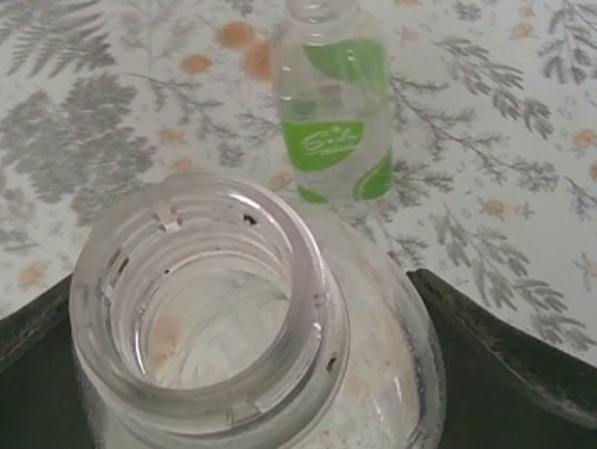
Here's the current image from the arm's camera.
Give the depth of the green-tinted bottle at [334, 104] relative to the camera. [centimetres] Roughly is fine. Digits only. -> 31
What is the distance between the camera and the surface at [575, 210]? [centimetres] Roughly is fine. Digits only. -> 39
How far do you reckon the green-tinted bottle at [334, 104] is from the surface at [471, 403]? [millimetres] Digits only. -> 229
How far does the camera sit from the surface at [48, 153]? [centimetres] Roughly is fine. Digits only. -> 46
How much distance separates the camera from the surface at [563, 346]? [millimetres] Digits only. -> 351
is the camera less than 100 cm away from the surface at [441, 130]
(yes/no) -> Yes
